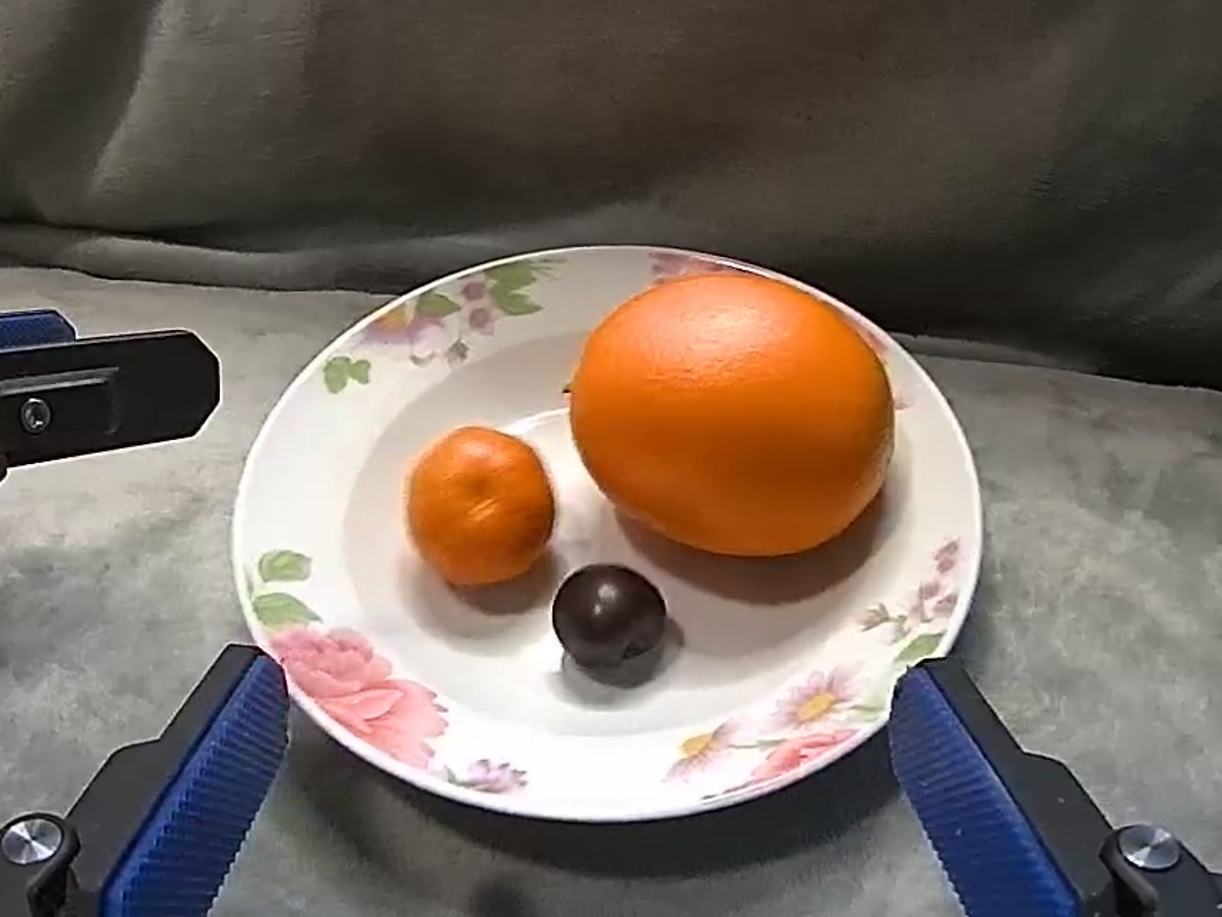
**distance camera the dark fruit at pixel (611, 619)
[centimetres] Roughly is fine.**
19 centimetres.

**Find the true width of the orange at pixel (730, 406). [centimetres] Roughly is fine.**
7 centimetres.

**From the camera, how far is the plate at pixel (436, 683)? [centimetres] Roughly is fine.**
18 centimetres.

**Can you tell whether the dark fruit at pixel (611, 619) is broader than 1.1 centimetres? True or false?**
True.

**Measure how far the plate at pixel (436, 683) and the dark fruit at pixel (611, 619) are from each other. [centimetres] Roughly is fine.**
4 centimetres.

